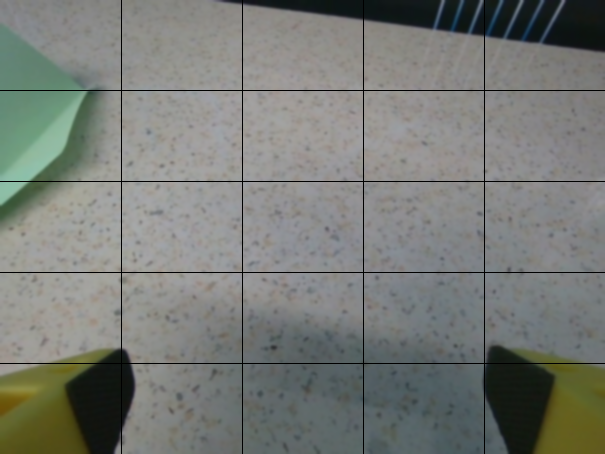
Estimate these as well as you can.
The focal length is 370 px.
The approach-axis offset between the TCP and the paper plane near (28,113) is 18 cm.
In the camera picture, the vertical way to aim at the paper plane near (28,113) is up.
